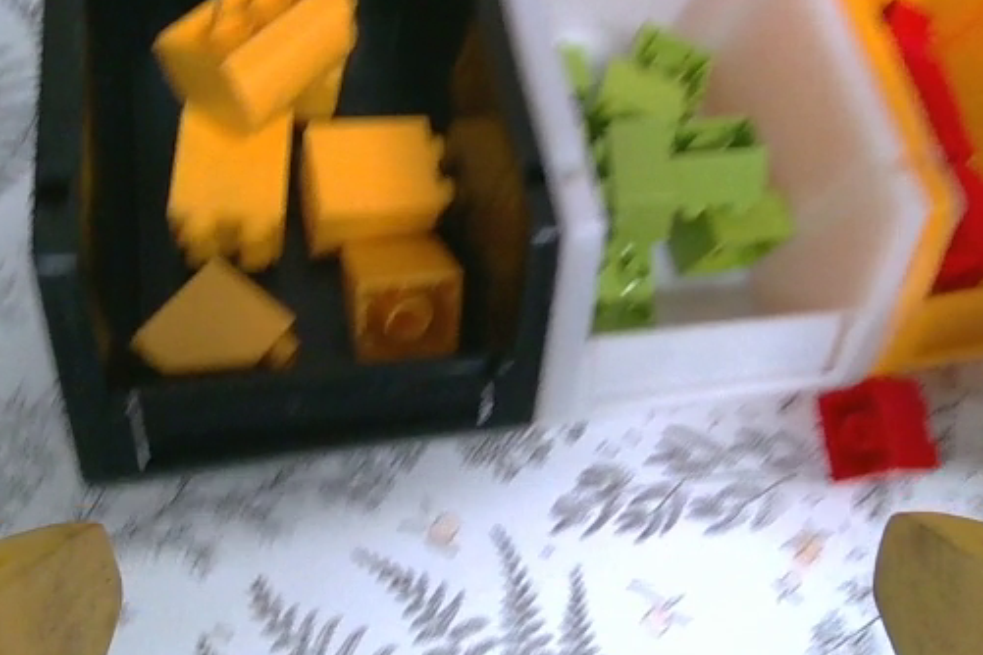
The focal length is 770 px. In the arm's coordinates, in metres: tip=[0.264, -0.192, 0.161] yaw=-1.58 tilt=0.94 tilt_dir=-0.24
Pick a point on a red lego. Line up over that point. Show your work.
Red lego: pixel (874, 420)
Going straight down, the gripper lands at: (349, 607)
Offset right in the picture ≈ 0.175 m
Offset up in the picture ≈ 0.059 m
Picture right, in the arm's axes = (cos(yaw), sin(yaw)) = (cos(-1.58), sin(-1.58)) = (-0.009, -1.000)
Picture up, in the arm's axes = (-sin(yaw), cos(yaw)) = (1.000, -0.009)
Move = offset right * picture right + offset up * picture up = 0.175 * (-0.009, -1.000) + 0.059 * (1.000, -0.009) = (0.057, -0.176) m
New position = tip + move = (0.264, -0.192) + (0.057, -0.176) = (0.321, -0.368) m
Distance to move = sqrt(0.057^2 + (-0.176)^2) = 0.185 m
Lined up already (within 0.02 m)? 0.185 >= 0.02, so no
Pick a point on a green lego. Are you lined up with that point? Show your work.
Green lego: pixel (624, 283)
Going straight down, the gripper lands at: (349, 607)
Offset right in the picture ≈ 0.087 m
Offset up in the picture ≈ 0.104 m
Picture right, in the arm's axes = (cos(yaw), sin(yaw)) = (cos(-1.58), sin(-1.58)) = (-0.009, -1.000)
Picture up, in the arm's axes = (-sin(yaw), cos(yaw)) = (1.000, -0.009)
Move = offset right * picture right + offset up * picture up = 0.087 * (-0.009, -1.000) + 0.104 * (1.000, -0.009) = (0.103, -0.088) m
New position = tip + move = (0.264, -0.192) + (0.103, -0.088) = (0.367, -0.280) m
Distance to move = sqrt(0.103^2 + (-0.088)^2) = 0.135 m
Lined up (within 0.02 m)? 0.135 >= 0.02, so no
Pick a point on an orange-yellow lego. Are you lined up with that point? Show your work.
Orange-yellow lego: pixel (275, 36)
Going straight down, the gripper lands at: (349, 607)
Offset right in the picture ≈ -0.038 m
Offset up in the picture ≈ 0.141 m
Picture right, in the arm's axes = (cos(yaw), sin(yaw)) = (cos(-1.58), sin(-1.58)) = (-0.009, -1.000)
Picture up, in the arm's axes = (-sin(yaw), cos(yaw)) = (1.000, -0.009)
Move = offset right * picture right + offset up * picture up = -0.038 * (-0.009, -1.000) + 0.141 * (1.000, -0.009) = (0.141, 0.037) m
New position = tip + move = (0.264, -0.192) + (0.141, 0.037) = (0.405, -0.155) m
Distance to move = sqrt(0.141^2 + 0.037^2) = 0.146 m
Lined up (within 0.02 m)? 0.146 >= 0.02, so no
